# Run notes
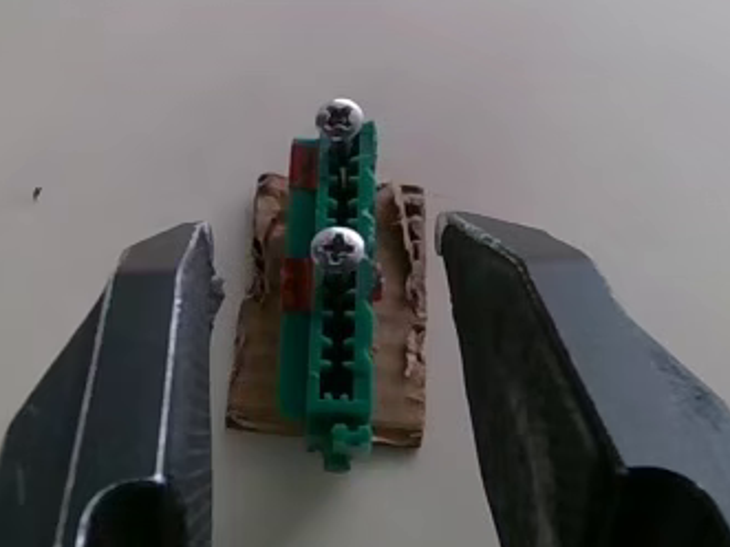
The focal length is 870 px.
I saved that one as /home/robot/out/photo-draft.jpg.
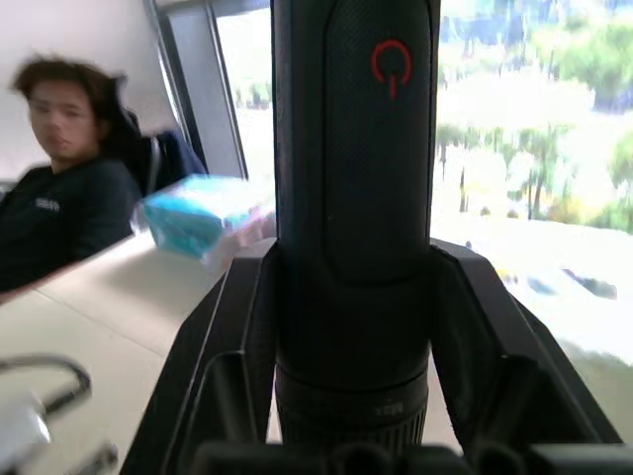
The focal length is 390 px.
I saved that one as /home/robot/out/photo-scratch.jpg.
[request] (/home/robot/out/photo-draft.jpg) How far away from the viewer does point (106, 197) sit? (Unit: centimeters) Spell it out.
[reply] fourteen centimetres
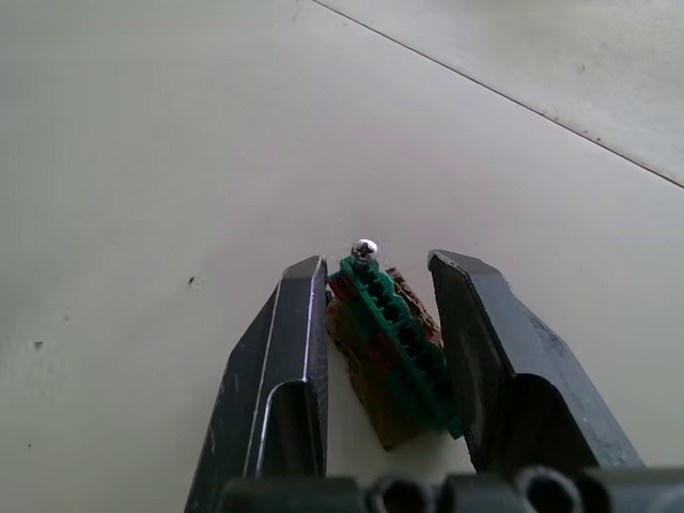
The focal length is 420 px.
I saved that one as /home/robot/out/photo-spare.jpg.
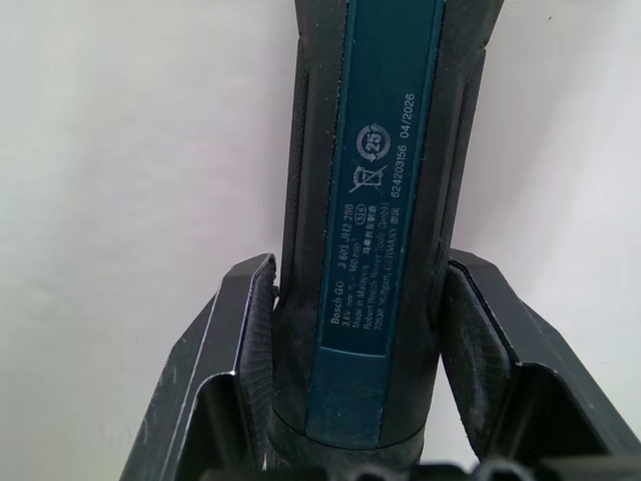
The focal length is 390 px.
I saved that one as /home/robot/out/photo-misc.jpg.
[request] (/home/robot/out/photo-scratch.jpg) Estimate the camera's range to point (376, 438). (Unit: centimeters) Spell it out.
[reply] eight centimetres
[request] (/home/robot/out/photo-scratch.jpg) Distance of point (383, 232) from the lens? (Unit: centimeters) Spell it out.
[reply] eight centimetres
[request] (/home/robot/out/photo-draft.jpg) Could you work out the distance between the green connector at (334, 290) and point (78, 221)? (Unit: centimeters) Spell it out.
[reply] five centimetres
